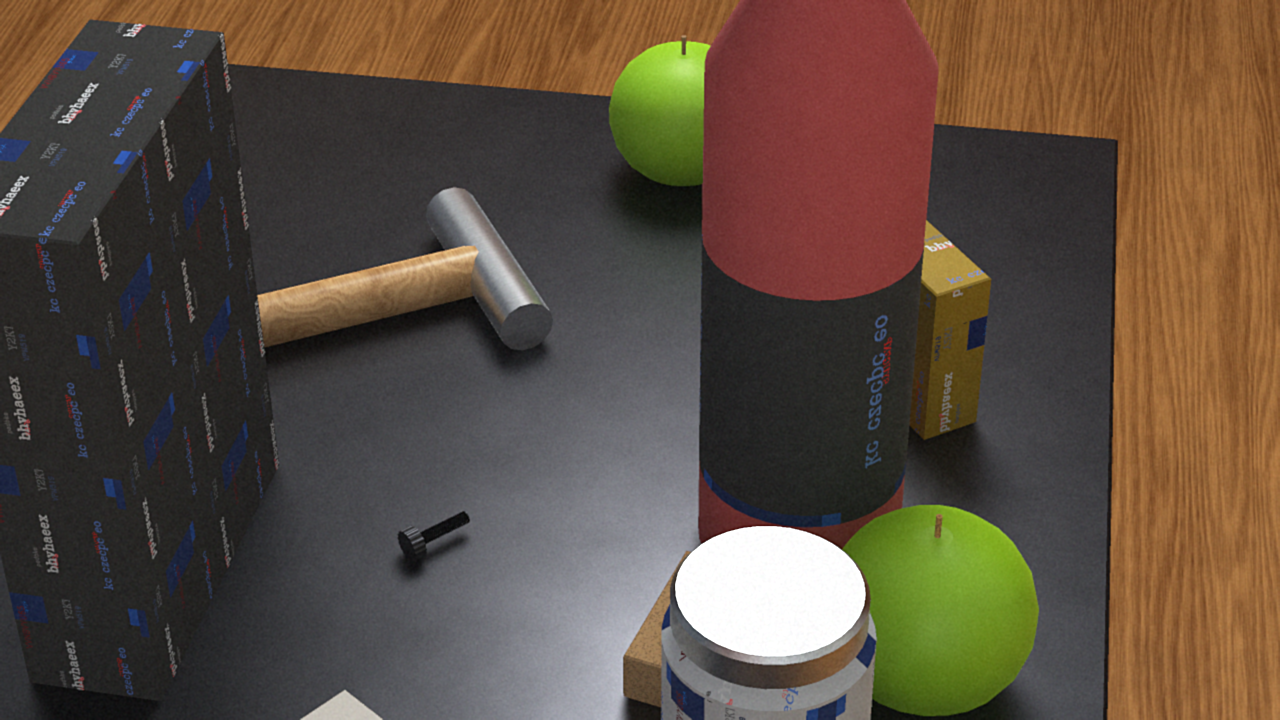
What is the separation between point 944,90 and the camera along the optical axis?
8.220 ft

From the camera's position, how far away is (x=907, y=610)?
880mm

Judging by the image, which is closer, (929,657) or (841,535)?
(929,657)

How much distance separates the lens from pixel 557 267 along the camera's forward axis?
1.176 metres

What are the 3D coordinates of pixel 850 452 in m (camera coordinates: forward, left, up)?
(0.937, -0.085, -0.037)

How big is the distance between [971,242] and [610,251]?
0.185 meters

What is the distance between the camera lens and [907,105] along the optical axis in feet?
2.788

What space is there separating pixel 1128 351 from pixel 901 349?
4.125 feet

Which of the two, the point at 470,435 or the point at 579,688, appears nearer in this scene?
the point at 579,688

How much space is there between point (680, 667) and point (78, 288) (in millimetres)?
249

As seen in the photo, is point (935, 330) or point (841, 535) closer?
point (841, 535)

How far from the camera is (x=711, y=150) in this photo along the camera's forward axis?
2.891 feet

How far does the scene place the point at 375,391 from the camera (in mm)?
1096

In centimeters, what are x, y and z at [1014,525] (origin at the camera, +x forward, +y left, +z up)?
(101.8, -16.4, -7.2)

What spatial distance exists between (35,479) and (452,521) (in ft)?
0.655

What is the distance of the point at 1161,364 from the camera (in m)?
2.117

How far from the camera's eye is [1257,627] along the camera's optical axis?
1.843 meters

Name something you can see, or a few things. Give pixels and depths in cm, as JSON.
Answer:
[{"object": "bolt", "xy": [419, 540], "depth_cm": 99.4}]
